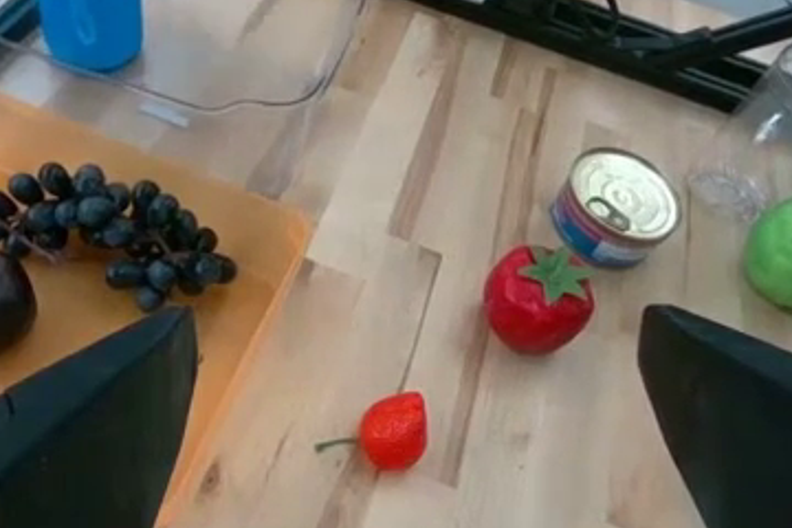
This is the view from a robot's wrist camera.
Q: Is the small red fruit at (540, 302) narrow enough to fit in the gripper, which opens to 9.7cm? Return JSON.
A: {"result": true}
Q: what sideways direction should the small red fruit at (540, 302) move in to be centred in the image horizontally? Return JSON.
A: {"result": "left"}
